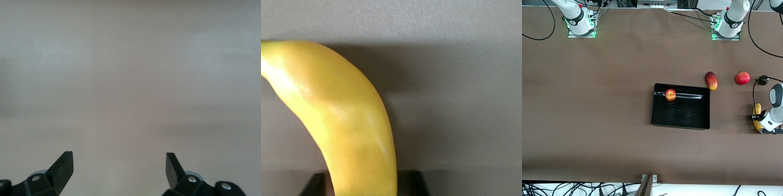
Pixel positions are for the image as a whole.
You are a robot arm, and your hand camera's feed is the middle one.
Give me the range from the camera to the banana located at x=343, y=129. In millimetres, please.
105mm.
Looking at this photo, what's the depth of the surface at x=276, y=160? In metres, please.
0.148m.
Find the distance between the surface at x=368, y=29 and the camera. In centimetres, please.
12.9cm.
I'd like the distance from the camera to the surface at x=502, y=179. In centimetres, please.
14.9cm.
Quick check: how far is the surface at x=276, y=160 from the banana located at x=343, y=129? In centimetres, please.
7.2cm.
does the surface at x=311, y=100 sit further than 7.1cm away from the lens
Yes.
